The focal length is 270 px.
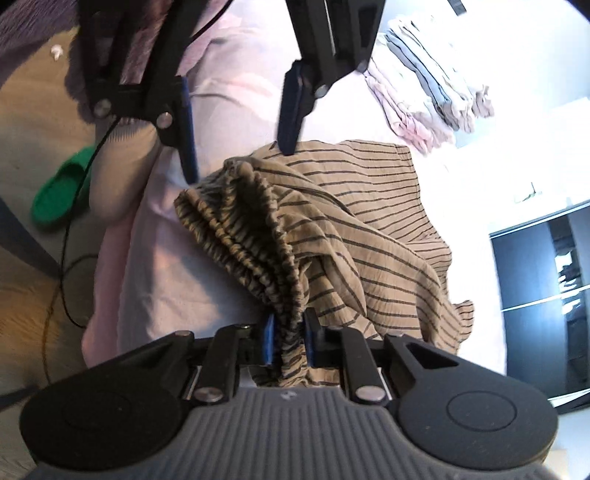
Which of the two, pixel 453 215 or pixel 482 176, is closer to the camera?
pixel 453 215

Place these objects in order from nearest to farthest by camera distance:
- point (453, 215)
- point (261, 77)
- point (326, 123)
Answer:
point (261, 77), point (326, 123), point (453, 215)

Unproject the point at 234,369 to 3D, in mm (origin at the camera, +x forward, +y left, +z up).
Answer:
(68, 15, -32)

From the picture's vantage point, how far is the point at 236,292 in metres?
0.15

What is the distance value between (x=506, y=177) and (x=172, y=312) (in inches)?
118.34

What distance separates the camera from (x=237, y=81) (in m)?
0.23

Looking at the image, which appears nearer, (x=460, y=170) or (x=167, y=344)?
(x=167, y=344)

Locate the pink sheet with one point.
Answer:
(166, 259)

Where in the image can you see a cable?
(63,258)

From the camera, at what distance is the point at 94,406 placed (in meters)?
0.04

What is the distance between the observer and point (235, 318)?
6.18 inches

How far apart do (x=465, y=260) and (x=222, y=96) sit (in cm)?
71.4

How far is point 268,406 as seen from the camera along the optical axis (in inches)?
2.10

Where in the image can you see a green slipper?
(61, 188)

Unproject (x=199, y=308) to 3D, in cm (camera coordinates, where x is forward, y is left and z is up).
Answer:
(15.3, 5.4, -3.4)

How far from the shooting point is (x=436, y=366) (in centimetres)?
6.8

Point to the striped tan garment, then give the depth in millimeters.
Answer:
[369, 236], 180 millimeters

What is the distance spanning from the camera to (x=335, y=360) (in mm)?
88

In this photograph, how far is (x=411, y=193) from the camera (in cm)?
43.4

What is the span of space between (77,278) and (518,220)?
3.00m

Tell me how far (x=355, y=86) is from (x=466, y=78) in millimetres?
239
